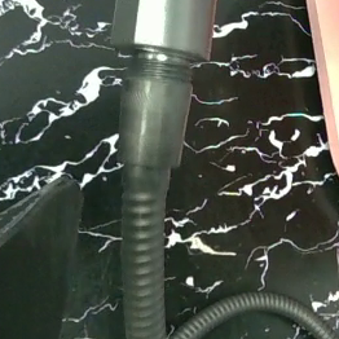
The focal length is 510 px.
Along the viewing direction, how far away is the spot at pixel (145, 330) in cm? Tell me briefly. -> About 16.4 cm from the camera.
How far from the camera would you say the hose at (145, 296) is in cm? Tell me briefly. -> 16.1 cm.
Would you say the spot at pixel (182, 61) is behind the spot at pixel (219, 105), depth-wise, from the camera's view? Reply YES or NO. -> NO.
